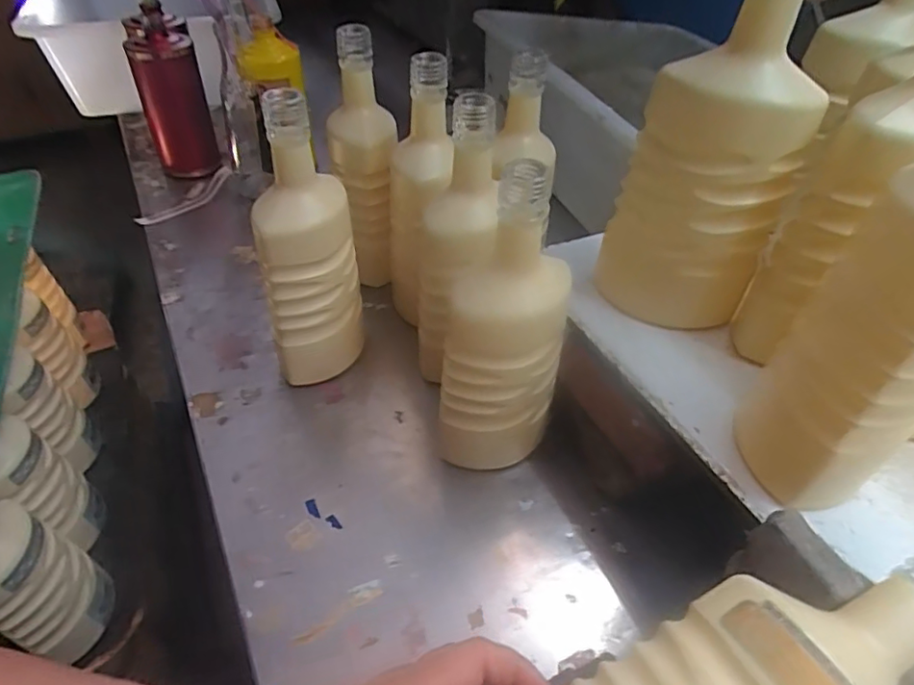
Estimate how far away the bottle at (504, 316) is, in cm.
43.0
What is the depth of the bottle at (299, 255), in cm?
48.1
